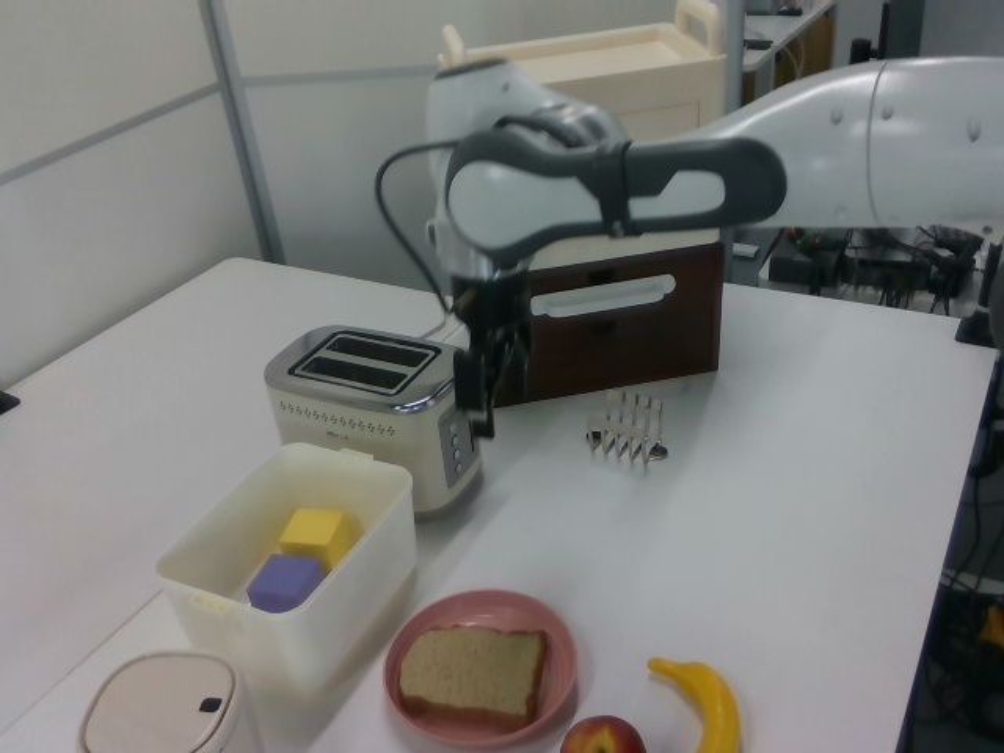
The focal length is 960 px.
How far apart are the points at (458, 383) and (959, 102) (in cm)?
47.4
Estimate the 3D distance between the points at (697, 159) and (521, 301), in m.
0.289
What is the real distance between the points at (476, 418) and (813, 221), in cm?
38.5
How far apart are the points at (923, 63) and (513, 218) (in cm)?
28.6
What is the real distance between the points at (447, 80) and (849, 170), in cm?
33.7
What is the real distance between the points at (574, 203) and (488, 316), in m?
0.223
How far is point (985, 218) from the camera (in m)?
0.619
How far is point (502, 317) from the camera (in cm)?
88.3
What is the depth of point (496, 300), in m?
0.874
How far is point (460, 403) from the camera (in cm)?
89.4
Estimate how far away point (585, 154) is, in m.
0.670
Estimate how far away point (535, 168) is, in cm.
68.3
